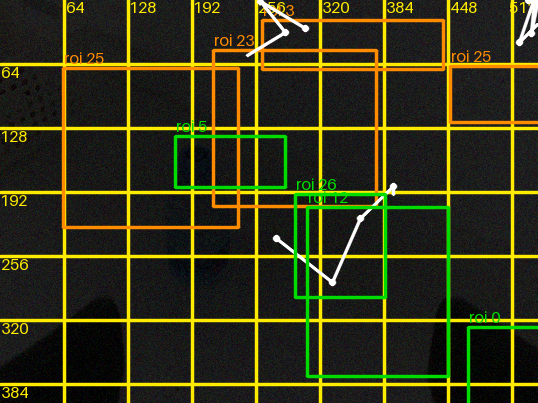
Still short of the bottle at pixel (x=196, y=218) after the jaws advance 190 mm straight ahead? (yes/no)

yes

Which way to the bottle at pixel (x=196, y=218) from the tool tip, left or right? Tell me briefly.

Left, as far as I can tell.

